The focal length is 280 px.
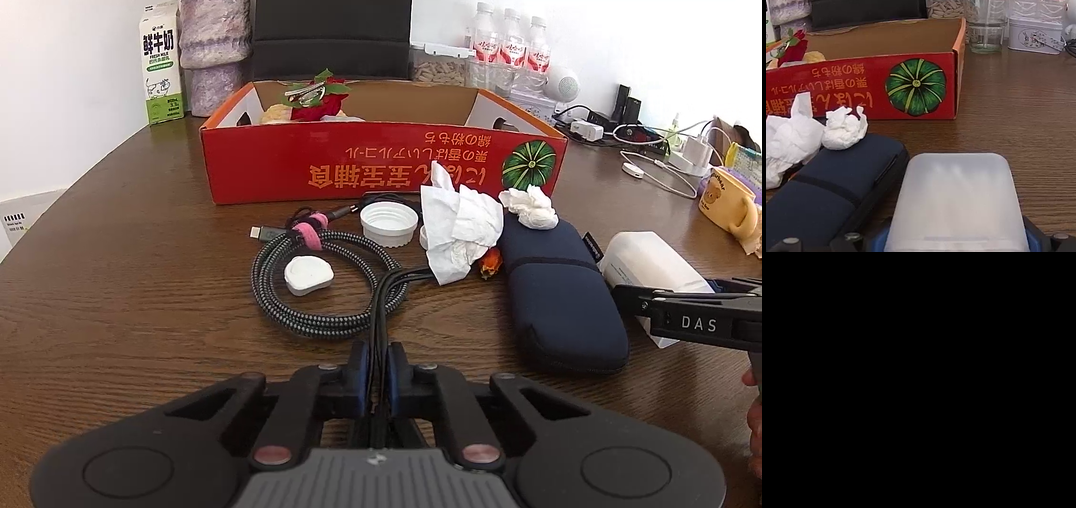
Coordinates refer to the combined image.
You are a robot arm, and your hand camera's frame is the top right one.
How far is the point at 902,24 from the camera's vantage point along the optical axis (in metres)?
0.460

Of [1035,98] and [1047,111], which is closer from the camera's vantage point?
[1047,111]

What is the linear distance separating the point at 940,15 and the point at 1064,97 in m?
0.326

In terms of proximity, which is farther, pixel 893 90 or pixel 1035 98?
pixel 1035 98

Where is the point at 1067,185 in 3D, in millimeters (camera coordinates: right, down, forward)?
(109, 43, 187)

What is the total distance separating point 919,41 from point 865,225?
1.199 feet

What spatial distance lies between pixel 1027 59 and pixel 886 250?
0.445 metres

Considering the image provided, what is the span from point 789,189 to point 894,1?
47.7cm

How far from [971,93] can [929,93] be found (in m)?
0.090

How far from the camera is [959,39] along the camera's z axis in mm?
289

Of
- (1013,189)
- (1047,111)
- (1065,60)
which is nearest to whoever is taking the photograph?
(1013,189)

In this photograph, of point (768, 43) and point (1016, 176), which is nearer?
point (1016, 176)

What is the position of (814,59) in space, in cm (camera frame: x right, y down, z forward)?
(-15.6, -9.9, 38.4)

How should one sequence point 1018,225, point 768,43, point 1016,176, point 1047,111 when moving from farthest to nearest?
point 768,43 > point 1047,111 > point 1016,176 > point 1018,225

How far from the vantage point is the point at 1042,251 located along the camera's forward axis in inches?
3.33

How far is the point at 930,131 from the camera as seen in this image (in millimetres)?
272

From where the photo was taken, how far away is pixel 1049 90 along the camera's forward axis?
0.339 metres

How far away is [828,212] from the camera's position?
0.496 feet

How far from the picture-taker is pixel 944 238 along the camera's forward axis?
0.324 ft

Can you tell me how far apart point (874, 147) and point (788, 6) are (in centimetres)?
55.9

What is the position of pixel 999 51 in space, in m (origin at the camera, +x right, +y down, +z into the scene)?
(0.145, -0.144, 0.507)

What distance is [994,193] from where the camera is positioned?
11.9 cm

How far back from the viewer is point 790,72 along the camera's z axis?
27.8cm
